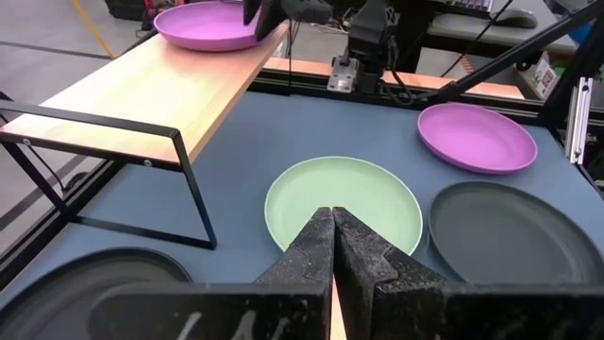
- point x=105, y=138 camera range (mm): 287
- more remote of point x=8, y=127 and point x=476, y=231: point x=476, y=231
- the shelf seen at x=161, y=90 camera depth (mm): 358
